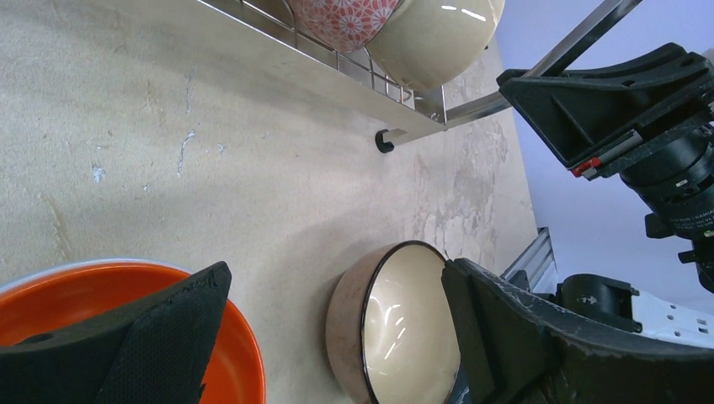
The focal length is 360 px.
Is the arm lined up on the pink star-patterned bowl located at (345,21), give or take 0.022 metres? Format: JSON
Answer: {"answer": false}
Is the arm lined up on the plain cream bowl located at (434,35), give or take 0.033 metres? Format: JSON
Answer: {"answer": false}
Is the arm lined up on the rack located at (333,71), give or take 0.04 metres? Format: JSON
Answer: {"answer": true}
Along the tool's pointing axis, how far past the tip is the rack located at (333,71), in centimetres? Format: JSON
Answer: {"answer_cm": 13.3}
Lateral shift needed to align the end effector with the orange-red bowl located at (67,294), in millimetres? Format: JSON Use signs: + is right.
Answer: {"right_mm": -89}
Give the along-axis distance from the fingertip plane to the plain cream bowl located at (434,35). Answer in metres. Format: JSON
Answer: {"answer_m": 0.162}
